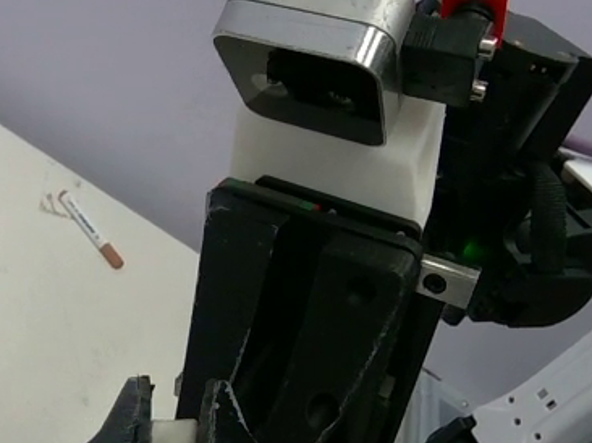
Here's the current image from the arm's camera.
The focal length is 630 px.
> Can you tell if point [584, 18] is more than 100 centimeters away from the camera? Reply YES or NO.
NO
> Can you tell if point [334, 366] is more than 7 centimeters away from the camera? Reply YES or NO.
YES
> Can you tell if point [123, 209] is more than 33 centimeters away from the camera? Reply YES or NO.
YES
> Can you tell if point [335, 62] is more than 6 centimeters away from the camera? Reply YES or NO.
YES
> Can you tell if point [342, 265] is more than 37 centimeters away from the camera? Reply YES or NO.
NO
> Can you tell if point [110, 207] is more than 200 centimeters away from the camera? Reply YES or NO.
NO
